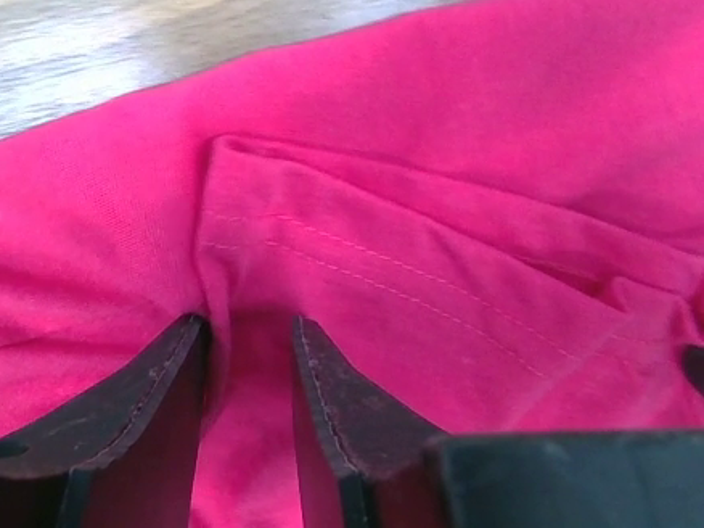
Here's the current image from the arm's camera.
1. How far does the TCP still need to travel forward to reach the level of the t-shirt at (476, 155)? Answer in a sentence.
In the pointing direction, the distance still to close between the jaws and the t-shirt at (476, 155) is 27 mm.
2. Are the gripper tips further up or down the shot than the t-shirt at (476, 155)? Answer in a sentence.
In the shot, the gripper tips appear further down.
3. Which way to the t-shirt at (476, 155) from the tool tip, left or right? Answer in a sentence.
To line up with the t-shirt at (476, 155), the gripper must shift right.
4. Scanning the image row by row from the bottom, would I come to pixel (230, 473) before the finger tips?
Yes.
